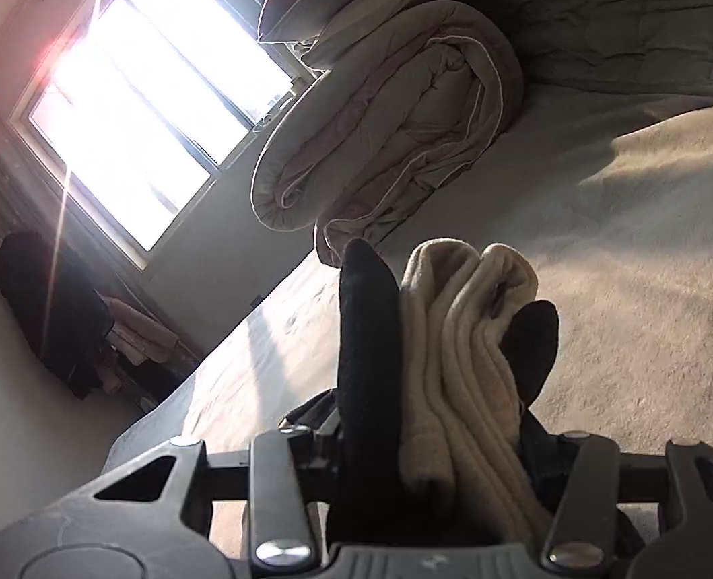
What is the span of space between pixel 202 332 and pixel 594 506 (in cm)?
278.5

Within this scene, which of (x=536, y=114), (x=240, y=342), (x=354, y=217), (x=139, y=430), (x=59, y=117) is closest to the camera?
(x=536, y=114)

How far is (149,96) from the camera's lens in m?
2.408

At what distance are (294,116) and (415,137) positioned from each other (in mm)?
205

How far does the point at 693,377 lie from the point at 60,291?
9.088 ft

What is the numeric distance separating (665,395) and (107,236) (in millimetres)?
2830

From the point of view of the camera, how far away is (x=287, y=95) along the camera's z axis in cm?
231.4

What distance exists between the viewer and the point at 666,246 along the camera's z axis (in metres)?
0.232

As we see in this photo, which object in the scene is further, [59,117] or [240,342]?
[59,117]

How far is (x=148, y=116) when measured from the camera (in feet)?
8.042

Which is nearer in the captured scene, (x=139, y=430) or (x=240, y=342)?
(x=240, y=342)

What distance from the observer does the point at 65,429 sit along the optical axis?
2.243 metres

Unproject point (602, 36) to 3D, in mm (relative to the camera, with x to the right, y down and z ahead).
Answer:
(263, -283, 454)

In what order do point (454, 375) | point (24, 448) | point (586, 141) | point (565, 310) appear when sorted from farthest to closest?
point (24, 448), point (586, 141), point (565, 310), point (454, 375)

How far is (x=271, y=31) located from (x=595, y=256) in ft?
2.111

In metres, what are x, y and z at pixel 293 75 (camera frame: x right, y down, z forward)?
(-0.329, -1.023, 2.246)

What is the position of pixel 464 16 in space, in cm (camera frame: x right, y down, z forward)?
(15.4, -42.4, 68.0)

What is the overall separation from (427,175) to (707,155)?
552 millimetres

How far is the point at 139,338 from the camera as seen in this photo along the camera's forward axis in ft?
8.330

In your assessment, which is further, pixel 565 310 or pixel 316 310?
pixel 316 310

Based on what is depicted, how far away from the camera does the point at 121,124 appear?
2470 millimetres

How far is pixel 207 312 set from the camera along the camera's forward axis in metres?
2.657

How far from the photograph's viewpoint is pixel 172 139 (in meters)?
2.492
